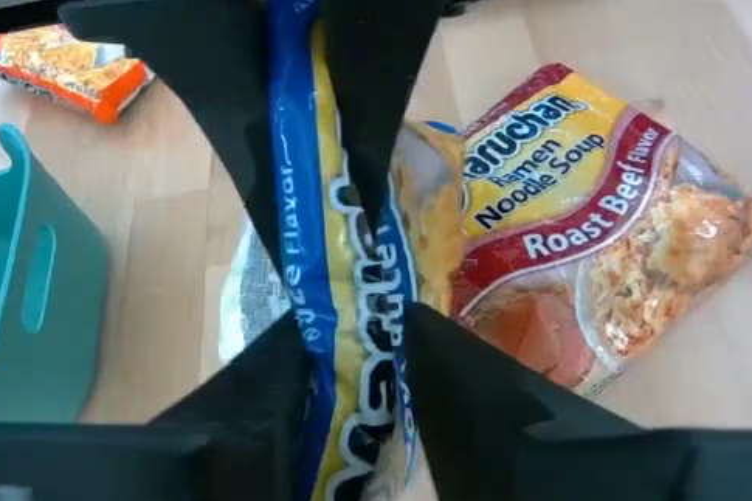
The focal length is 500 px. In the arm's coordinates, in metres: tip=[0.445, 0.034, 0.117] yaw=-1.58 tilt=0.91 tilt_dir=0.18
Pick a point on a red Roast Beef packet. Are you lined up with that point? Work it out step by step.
Red Roast Beef packet: pixel (585, 244)
Spot straight below the gripper: (356, 320)
Gap right in the picture ≈ 0.075 m
Gap up in the picture ≈ 0.051 m
Picture right, in the arm's axes = (cos(yaw), sin(yaw)) = (cos(-1.58), sin(-1.58)) = (-0.009, -1.000)
Picture up, in the arm's axes = (-sin(yaw), cos(yaw)) = (1.000, -0.009)
Move = gap right × picture right + gap up × picture up = 0.075 × (-0.009, -1.000) + 0.051 × (1.000, -0.009) = (0.050, -0.075) m
Goal = tip + move = (0.445, 0.034) + (0.050, -0.075) = (0.495, -0.041) m
Length of the move = √(0.050² + (-0.075)²) = 0.090 m
Lined up (within 0.02 m)? 0.090 ≥ 0.02, so no
